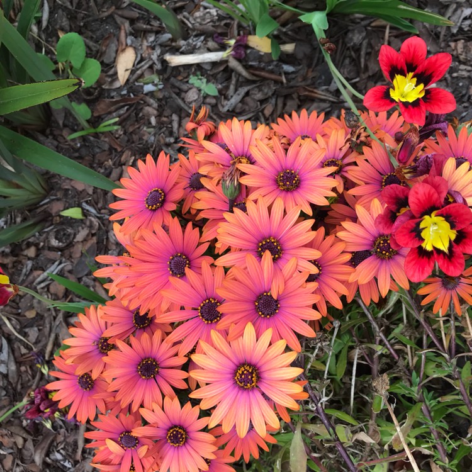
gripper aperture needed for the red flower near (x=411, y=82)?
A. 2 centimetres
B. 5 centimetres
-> B
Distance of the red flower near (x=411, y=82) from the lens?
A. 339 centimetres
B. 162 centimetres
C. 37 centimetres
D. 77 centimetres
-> C
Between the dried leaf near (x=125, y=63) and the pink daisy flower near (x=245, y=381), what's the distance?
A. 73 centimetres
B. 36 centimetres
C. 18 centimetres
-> B
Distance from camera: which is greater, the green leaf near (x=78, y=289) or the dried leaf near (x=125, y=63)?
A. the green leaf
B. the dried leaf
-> B
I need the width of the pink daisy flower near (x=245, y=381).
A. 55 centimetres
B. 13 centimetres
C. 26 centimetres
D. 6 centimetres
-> D
